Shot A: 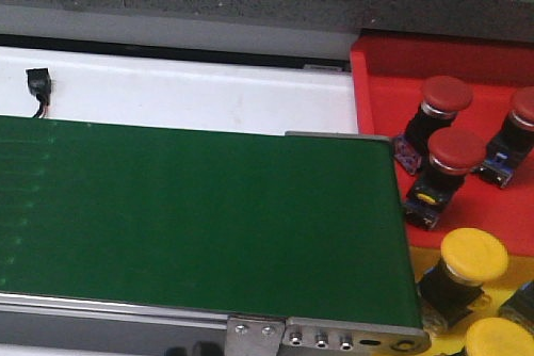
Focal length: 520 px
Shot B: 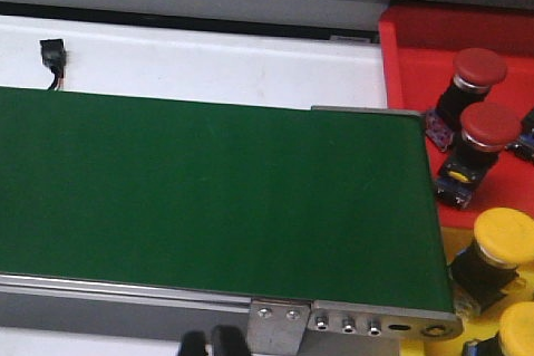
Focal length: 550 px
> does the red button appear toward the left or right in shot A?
right
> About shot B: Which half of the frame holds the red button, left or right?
right
